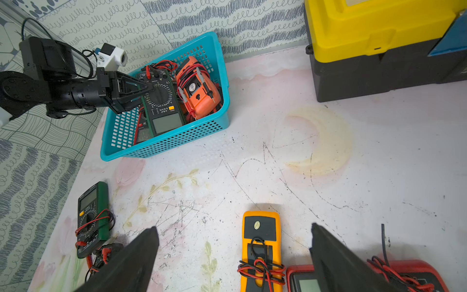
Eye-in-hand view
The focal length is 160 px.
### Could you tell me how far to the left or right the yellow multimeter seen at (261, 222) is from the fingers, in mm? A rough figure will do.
53mm right

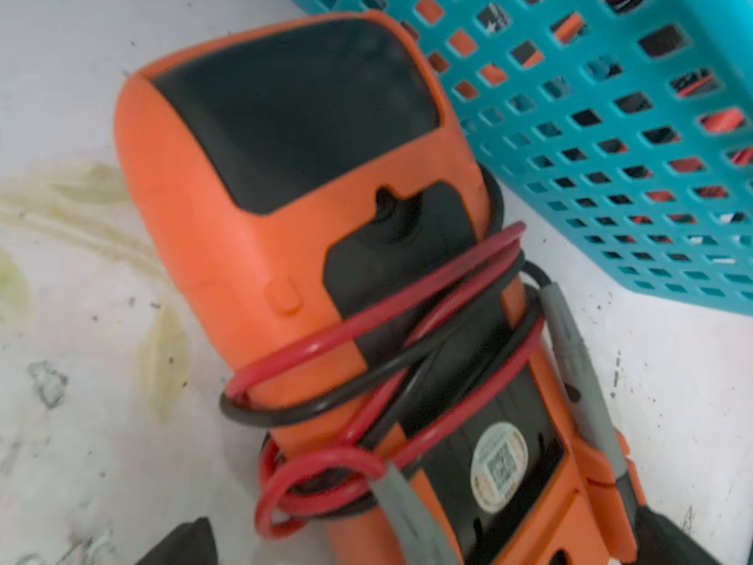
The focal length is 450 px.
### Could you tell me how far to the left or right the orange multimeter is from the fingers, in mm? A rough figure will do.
20mm left

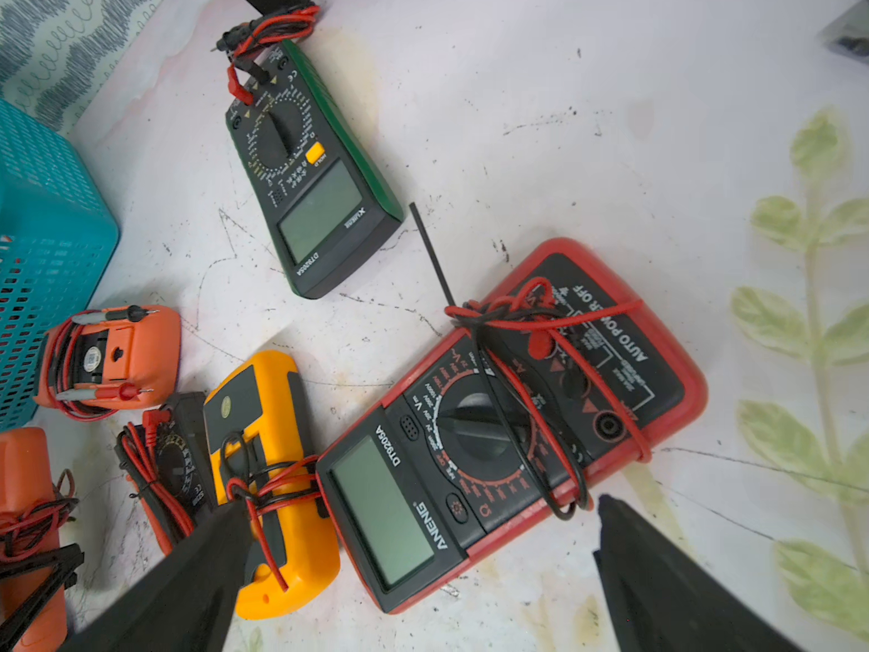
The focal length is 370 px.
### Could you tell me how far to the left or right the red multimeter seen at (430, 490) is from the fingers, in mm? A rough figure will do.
6mm right

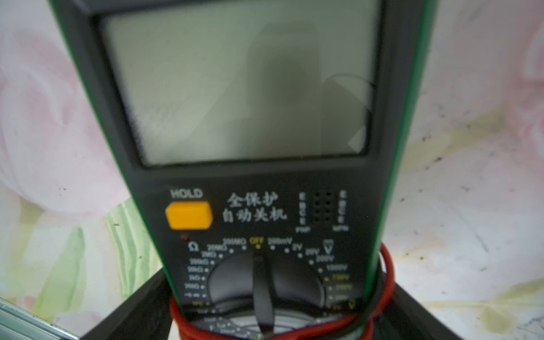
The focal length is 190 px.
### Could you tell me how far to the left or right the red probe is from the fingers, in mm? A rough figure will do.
23mm right

